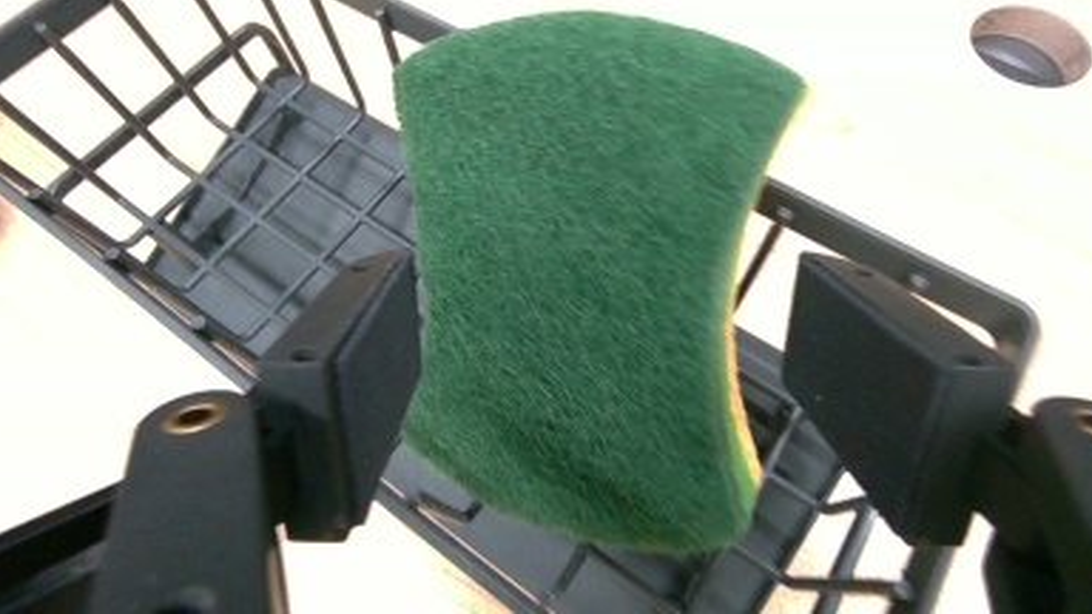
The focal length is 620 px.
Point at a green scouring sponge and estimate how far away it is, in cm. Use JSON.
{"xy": [592, 123], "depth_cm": 10.6}
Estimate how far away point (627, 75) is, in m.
0.103
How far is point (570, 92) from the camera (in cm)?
10.6
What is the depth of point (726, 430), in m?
0.109
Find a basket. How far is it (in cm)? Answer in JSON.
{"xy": [268, 211], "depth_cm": 19.3}
